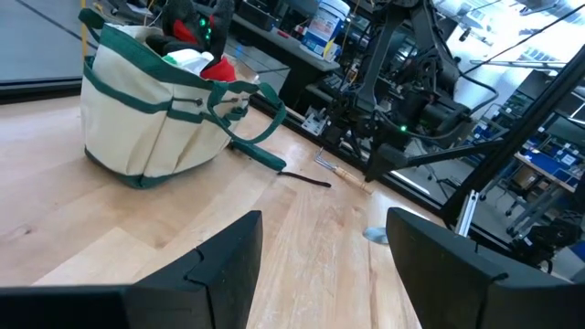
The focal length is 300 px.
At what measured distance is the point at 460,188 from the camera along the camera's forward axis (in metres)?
0.730

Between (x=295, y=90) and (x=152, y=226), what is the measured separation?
86.8cm

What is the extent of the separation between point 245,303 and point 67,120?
401mm

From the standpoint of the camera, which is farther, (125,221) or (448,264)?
(125,221)

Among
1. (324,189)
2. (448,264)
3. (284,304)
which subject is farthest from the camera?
(324,189)

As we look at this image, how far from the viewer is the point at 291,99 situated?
1.095 m

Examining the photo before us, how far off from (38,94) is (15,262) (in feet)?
0.846

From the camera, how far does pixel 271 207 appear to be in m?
0.425

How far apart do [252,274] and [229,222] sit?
0.276m

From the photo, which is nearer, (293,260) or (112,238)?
(112,238)

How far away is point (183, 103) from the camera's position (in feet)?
0.962

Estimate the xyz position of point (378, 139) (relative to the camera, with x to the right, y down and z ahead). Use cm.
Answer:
(17.1, -5.7, 60.1)

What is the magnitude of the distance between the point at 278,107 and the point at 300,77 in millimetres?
700

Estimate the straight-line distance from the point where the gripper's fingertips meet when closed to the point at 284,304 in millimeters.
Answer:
220

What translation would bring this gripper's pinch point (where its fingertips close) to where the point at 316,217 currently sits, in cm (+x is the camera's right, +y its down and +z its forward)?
(2.4, 6.0, 35.2)

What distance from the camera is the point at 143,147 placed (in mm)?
297

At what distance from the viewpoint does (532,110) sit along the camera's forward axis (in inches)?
25.04

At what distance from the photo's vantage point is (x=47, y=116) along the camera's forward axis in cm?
35.1

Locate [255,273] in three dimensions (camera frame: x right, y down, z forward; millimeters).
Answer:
(-12, 34, 93)

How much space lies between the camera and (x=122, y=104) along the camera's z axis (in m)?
0.271

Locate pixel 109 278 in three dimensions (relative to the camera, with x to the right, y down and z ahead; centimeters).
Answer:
(-14.7, 8.8, 23.2)

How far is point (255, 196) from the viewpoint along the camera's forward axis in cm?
42.8

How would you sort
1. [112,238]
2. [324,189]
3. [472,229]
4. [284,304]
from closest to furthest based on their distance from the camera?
1. [112,238]
2. [284,304]
3. [324,189]
4. [472,229]

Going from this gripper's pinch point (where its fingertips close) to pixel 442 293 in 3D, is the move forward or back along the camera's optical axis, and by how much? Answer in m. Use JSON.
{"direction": "back", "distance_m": 0.036}

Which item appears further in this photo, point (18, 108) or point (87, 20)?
point (18, 108)

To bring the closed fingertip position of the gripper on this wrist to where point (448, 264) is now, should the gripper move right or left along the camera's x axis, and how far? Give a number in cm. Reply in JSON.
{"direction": "right", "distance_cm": 2.7}

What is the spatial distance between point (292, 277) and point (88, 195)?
0.740 feet
